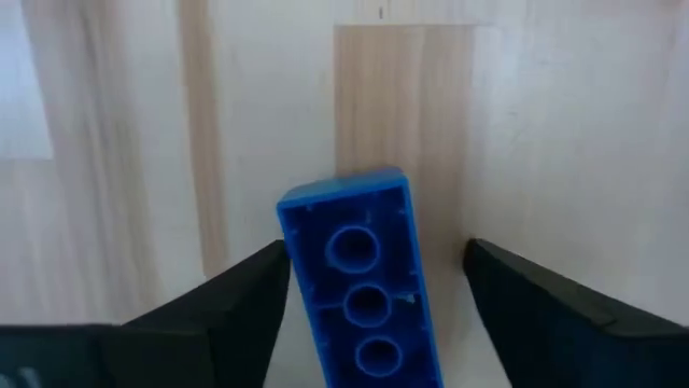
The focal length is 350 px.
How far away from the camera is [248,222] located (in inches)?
4.23

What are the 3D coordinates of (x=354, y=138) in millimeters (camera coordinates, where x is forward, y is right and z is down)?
(99, 2, -16)

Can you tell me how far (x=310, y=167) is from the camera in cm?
10.2

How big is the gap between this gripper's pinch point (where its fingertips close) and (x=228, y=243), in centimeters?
4.9

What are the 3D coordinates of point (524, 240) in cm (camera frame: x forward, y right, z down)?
(10.4, 5.3, 1.3)

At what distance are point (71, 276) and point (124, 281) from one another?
18 mm

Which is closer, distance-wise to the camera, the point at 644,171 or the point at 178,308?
the point at 178,308

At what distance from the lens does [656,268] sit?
104 millimetres

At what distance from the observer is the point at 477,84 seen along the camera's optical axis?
94mm

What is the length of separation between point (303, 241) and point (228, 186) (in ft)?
0.11

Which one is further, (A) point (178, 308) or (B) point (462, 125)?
(B) point (462, 125)

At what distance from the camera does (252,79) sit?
0.10 meters

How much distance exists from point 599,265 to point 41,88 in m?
0.17

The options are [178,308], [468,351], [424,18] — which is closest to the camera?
[178,308]

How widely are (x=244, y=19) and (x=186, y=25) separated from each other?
1.6cm

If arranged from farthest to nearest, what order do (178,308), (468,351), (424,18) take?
(468,351)
(424,18)
(178,308)

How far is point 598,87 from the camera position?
92 millimetres

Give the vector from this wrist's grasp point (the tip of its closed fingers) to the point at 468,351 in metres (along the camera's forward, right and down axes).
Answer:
(0.006, 0.029, 0.033)

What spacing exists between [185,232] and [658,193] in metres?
0.14

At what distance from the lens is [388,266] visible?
90mm

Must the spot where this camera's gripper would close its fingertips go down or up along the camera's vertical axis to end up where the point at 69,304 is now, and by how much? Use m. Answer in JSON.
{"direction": "down", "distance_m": 0.019}

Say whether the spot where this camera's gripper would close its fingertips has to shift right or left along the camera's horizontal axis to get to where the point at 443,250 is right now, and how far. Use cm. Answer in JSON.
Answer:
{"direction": "right", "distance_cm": 1.8}

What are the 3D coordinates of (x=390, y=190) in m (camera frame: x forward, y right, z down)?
(0.083, 0.010, -0.001)

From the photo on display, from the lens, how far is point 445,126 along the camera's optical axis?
0.10m

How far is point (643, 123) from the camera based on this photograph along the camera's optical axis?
0.09 metres

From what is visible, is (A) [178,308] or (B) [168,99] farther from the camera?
(B) [168,99]

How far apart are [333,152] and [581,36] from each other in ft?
0.24
